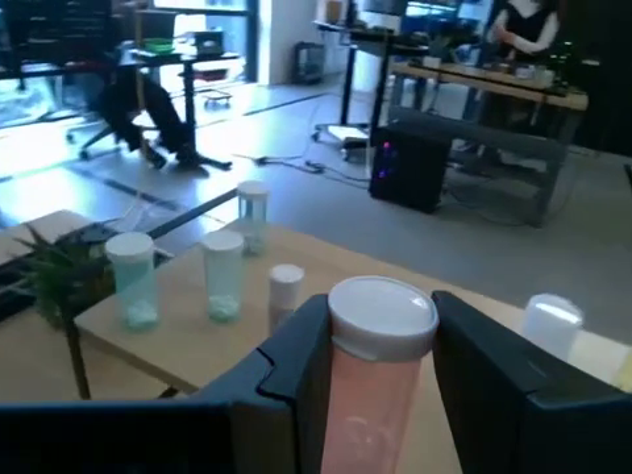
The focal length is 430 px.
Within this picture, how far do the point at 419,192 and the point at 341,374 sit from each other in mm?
2715

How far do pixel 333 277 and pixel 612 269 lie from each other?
2685 millimetres

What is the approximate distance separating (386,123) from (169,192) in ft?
4.705

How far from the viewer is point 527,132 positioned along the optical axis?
2675 mm

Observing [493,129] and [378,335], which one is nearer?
[378,335]

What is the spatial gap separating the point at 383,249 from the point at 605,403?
2.316 m

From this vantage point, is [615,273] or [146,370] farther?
[615,273]

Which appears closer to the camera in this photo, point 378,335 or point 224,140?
point 378,335

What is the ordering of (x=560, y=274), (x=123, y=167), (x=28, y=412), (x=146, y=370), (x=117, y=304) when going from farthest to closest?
(x=123, y=167)
(x=560, y=274)
(x=117, y=304)
(x=146, y=370)
(x=28, y=412)

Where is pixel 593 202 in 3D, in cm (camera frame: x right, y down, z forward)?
(223.4, -28.2, 328.2)

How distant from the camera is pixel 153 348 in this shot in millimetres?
275

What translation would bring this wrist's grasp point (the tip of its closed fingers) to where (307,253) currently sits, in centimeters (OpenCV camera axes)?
(-2.5, -0.4, 28.4)

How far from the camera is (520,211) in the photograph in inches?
116.48

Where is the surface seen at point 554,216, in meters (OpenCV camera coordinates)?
(1.720, -0.147, 2.954)

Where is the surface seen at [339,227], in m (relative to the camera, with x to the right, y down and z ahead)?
(0.139, -0.057, 2.495)

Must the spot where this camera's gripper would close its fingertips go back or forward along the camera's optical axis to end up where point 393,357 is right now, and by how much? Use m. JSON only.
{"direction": "back", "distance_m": 0.018}

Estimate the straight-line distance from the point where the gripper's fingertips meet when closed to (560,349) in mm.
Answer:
192

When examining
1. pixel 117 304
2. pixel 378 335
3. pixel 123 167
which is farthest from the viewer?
pixel 123 167

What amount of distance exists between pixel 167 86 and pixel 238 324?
3.222 m

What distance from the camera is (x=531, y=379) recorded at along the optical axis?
61mm

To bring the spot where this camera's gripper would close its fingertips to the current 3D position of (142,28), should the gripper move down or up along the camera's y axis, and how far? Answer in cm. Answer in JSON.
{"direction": "up", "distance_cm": 117.5}

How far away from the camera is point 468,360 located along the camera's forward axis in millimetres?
76

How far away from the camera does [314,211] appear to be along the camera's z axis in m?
2.626

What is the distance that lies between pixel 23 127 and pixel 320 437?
13.059 feet

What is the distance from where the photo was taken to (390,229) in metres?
2.528

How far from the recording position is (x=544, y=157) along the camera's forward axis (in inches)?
100.61

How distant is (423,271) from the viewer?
2192mm
